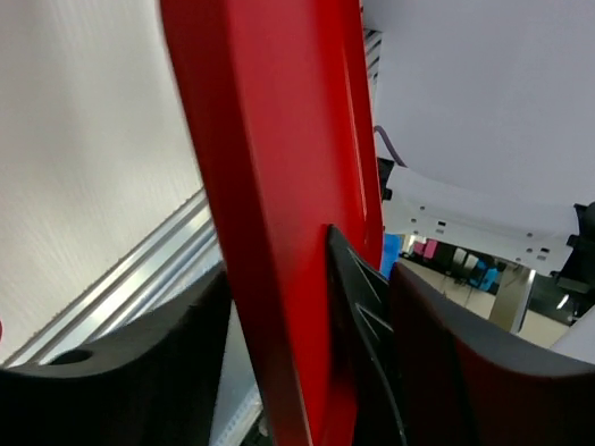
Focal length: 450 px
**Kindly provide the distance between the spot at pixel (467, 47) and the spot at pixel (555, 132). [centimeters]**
19.3

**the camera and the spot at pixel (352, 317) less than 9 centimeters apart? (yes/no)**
no

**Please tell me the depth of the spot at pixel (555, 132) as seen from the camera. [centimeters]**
67.1

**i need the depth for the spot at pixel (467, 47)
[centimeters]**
66.0

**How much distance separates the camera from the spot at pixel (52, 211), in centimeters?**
30.3

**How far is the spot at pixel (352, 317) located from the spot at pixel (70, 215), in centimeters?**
22.7

